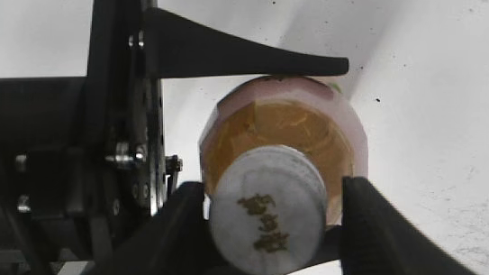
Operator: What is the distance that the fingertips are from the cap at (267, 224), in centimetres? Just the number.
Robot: 1.3
